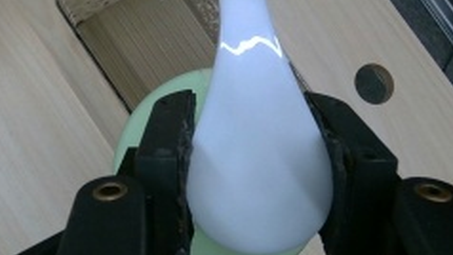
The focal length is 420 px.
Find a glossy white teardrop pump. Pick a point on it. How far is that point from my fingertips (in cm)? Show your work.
Where the fingertips would meet: at (245, 124), depth ≈ 11.2 cm
Glossy white teardrop pump: at (259, 172), depth ≈ 8.7 cm
Forward = object depth - fingertip depth = 8.7 - 11.2 = -2.5 cm
Right of the fingertips ≈ 0.1 cm
Down from the fingertips ≈ 0.9 cm
Distance = sqrt(forward^2 + right^2 + down^2) = sqrt((-2.5)^2 + 0.1^2 + 0.9^2) = 2.7 cm
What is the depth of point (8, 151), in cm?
42.3
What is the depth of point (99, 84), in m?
0.45
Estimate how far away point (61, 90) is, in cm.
44.2
